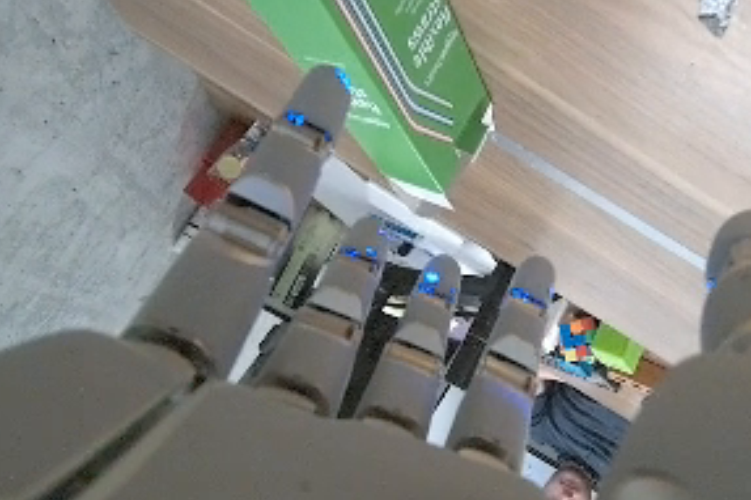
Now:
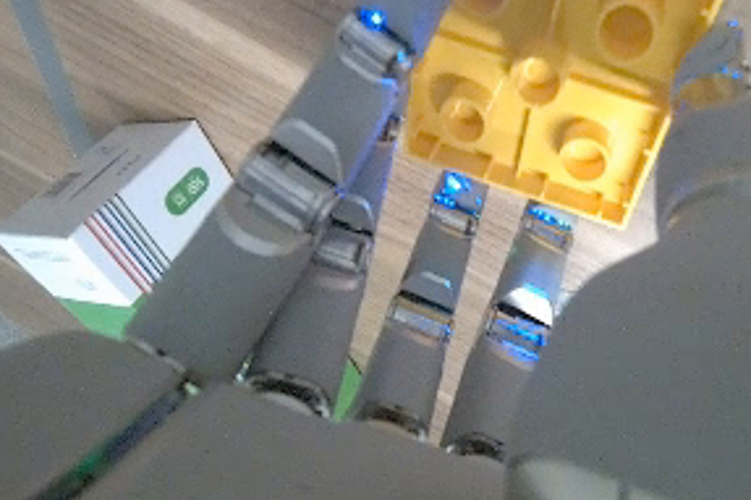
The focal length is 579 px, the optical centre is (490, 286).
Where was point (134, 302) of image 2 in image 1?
out of view
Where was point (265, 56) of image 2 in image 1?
out of view
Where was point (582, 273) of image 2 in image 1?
out of view
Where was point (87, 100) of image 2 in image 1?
out of view
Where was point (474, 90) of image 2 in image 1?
out of view
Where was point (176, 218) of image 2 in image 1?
out of view
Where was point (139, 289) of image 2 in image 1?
out of view
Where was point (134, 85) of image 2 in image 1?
out of view
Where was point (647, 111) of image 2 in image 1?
out of view
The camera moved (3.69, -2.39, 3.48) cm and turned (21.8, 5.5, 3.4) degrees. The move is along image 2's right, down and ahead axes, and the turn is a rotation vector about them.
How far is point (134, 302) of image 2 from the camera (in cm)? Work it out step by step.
In image 1: out of view, so can't triangulate
Depth ≈ 24.0 cm
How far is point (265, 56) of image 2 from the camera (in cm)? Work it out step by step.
In image 1: out of view, so can't triangulate
Depth ≈ 22.0 cm
